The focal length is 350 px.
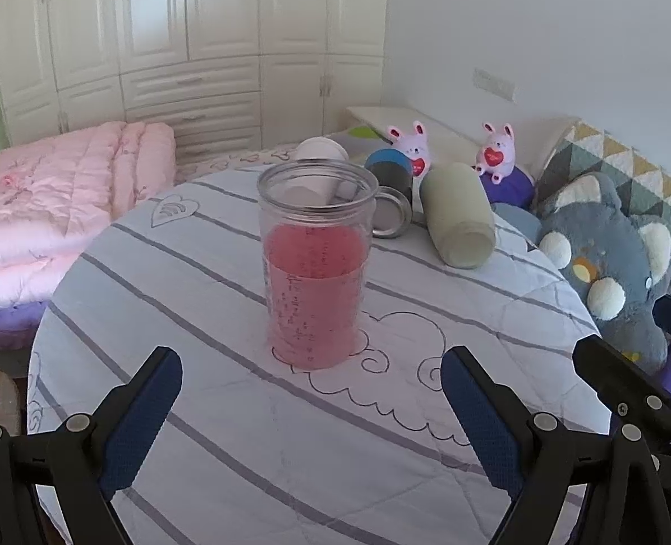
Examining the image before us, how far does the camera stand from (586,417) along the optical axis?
206mm

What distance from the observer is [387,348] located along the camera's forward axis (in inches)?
10.23

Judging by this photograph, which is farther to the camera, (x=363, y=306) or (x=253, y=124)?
(x=253, y=124)

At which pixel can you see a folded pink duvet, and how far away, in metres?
(25, 227), 0.573 metres

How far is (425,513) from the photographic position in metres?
0.16

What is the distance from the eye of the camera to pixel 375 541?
14.9cm

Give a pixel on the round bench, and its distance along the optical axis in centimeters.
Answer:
(261,446), 19.1 centimeters

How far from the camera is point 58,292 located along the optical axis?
0.27 meters

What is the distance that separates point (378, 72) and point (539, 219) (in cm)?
161.6

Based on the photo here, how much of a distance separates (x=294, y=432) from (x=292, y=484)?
1.40 inches

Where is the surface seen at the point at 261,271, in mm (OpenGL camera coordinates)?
(-68, 1, -315)

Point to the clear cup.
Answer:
[315, 266]

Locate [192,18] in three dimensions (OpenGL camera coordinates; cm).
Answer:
(-72.7, 132.7, -133.8)

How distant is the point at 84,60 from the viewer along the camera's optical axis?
121.2 cm

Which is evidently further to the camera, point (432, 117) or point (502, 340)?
point (432, 117)

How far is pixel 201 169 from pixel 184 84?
61.6 centimetres

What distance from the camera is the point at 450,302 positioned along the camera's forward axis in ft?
0.99

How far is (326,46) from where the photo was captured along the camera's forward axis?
171.7cm

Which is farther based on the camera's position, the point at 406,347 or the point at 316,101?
the point at 316,101

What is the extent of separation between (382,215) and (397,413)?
0.20 m
